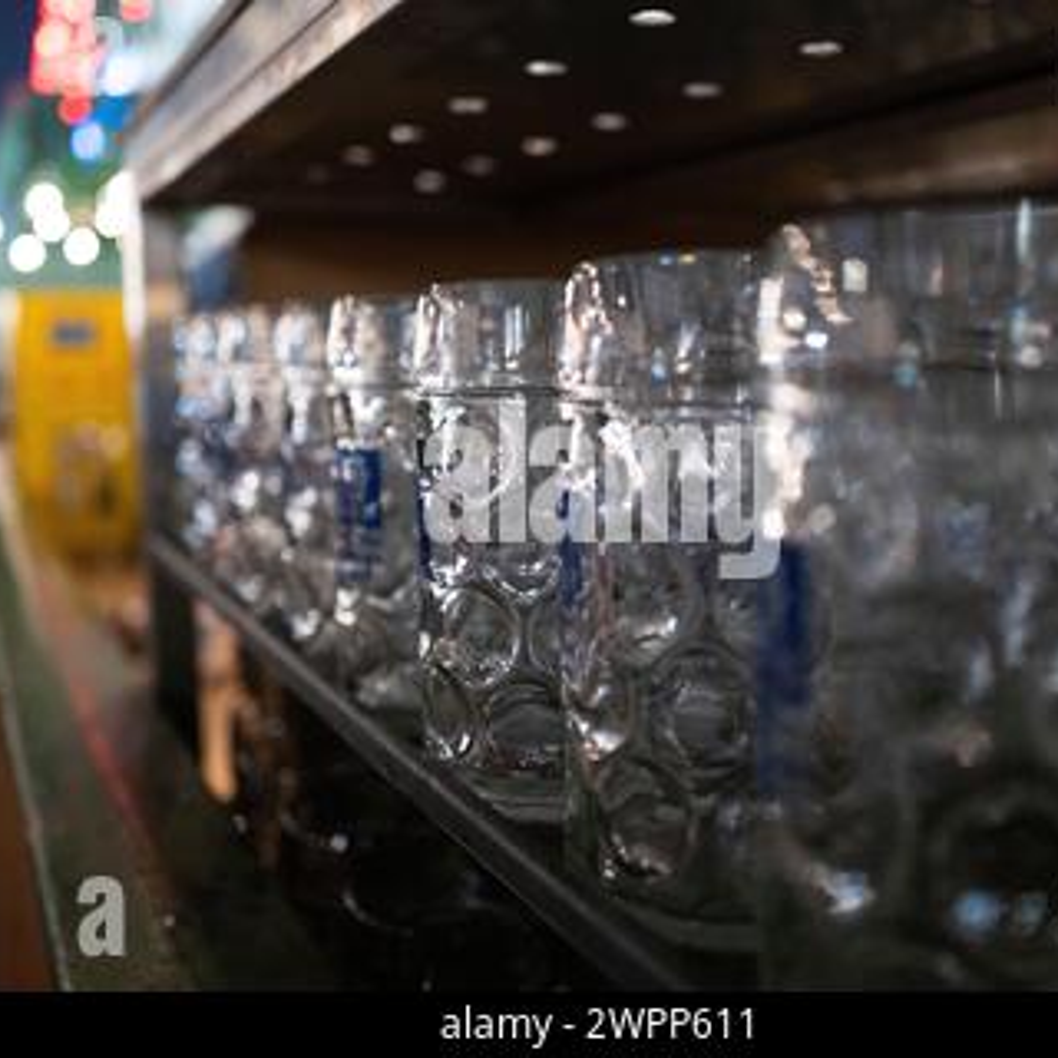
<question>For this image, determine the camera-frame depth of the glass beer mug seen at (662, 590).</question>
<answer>71.3 cm</answer>
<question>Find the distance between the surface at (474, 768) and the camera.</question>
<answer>83.1 cm</answer>
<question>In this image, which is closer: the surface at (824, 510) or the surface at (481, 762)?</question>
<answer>The surface at (824, 510)</answer>
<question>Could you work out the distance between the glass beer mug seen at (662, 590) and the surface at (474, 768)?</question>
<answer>14.8 cm</answer>
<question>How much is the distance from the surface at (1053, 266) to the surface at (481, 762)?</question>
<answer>34.0 cm</answer>
